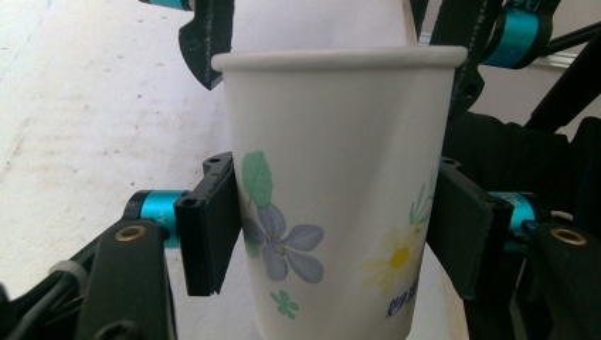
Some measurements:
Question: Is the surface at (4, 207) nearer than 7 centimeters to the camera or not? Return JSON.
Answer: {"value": false}

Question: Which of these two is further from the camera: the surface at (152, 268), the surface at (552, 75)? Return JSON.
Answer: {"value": "surface at (552, 75)"}

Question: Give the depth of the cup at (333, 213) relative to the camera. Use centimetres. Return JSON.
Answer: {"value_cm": 7}

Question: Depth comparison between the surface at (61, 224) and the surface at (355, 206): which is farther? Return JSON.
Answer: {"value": "surface at (61, 224)"}

